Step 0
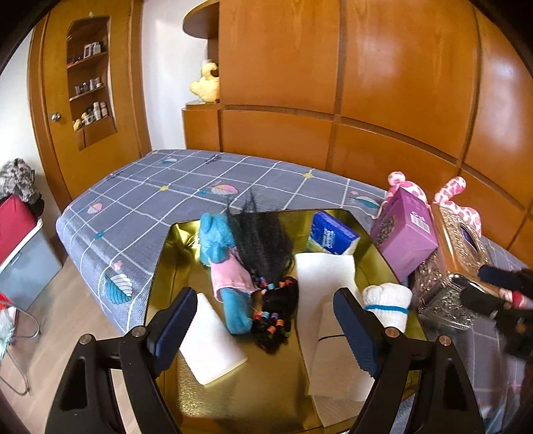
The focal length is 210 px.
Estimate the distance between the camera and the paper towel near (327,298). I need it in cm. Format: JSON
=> {"answer_cm": 22.1}
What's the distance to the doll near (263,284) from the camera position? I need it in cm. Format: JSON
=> {"answer_cm": 22.6}
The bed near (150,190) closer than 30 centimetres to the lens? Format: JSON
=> {"answer": false}
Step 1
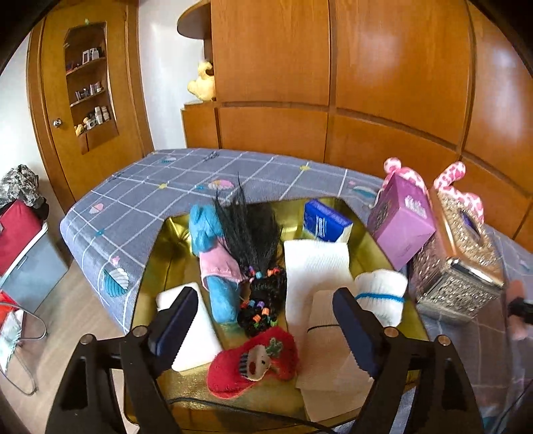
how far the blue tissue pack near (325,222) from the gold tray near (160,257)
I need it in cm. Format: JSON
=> {"answer_cm": 23.0}
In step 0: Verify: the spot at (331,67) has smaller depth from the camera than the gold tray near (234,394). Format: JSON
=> {"answer": false}
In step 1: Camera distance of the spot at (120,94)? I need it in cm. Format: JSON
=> {"answer_cm": 112.3}
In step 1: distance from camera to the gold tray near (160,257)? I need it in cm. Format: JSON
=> {"answer_cm": 25.5}
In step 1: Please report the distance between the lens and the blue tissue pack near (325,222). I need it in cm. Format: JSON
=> {"answer_cm": 26.9}
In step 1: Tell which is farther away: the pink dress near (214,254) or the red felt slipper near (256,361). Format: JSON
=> {"answer": "pink dress"}
